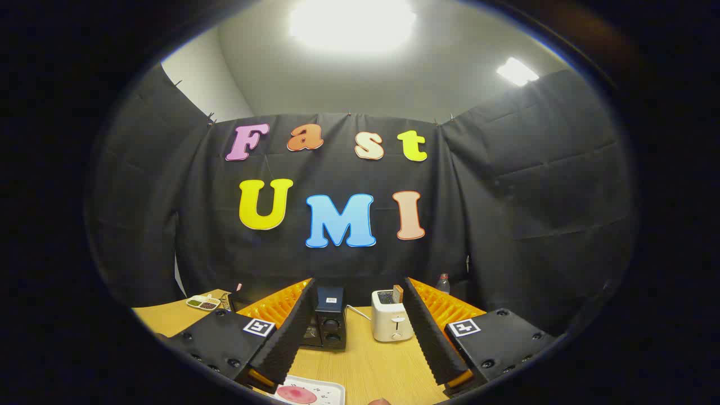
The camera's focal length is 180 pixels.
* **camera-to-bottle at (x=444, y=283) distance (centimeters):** 52.9
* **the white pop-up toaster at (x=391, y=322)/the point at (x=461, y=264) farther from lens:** point at (x=461, y=264)
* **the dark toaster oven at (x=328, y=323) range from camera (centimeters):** 34.6
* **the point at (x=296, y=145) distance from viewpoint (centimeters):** 93.9
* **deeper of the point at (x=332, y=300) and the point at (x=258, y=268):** point at (x=258, y=268)
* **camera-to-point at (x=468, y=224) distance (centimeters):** 79.0
